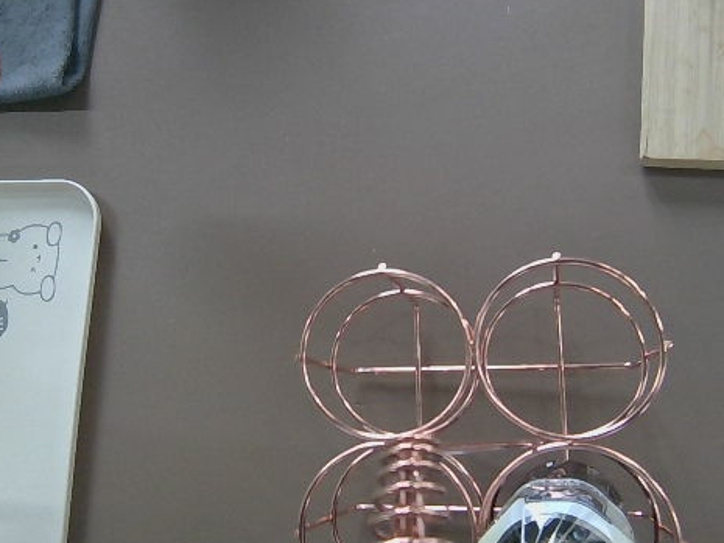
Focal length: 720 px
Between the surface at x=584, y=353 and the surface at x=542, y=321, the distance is 3.3 cm.
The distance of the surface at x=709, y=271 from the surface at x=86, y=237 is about 42.6 cm.
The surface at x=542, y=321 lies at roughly 46.3 cm from the camera.
